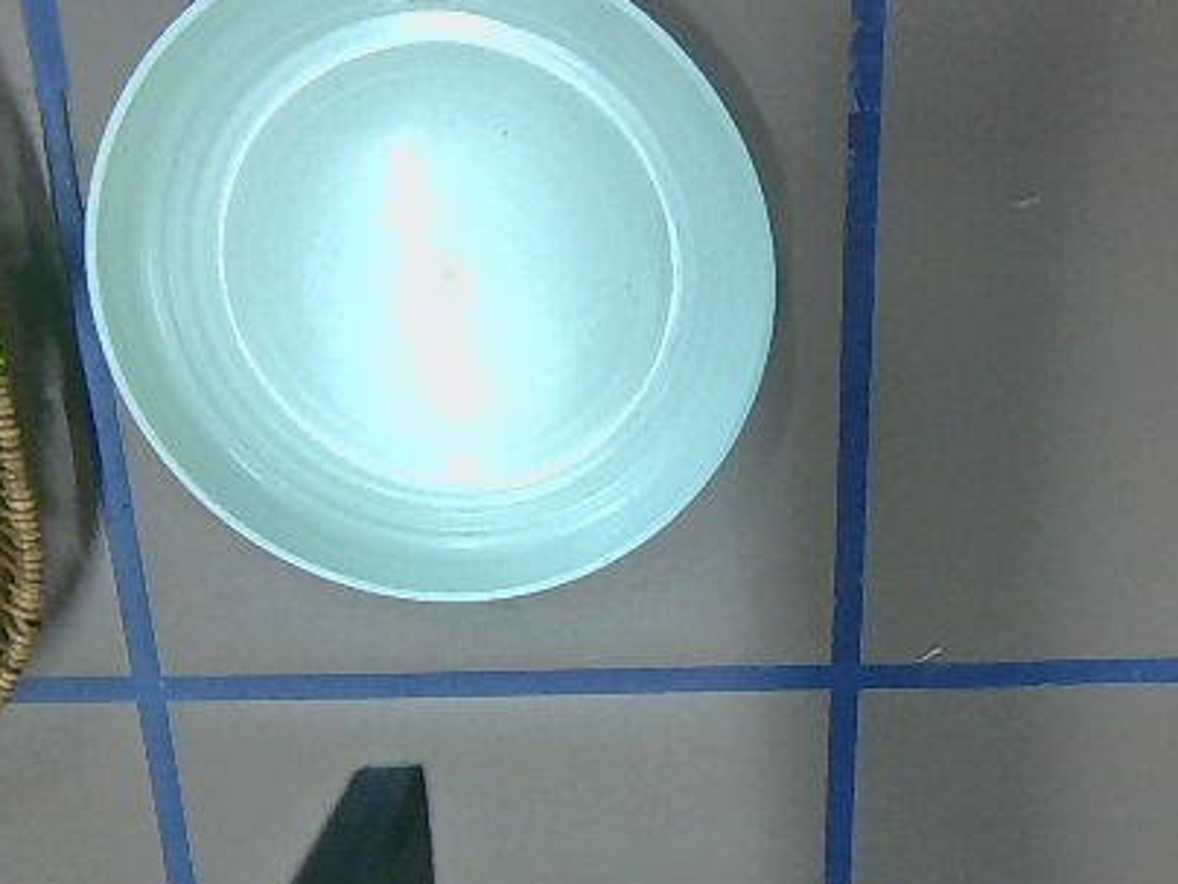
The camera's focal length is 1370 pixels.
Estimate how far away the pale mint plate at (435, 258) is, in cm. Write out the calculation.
Actual size ≈ 19.6 cm
Opposite edges: (88, 264), (771, 264)
Size in pixels = 771 − 88 = 683 px
Distance = focal length × actual size ÷ size in pixels = 1370 × 19.6 ÷ 683 = 39.3 cm
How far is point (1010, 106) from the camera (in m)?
0.407
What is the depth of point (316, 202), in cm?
40.3
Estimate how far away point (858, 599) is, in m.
0.463
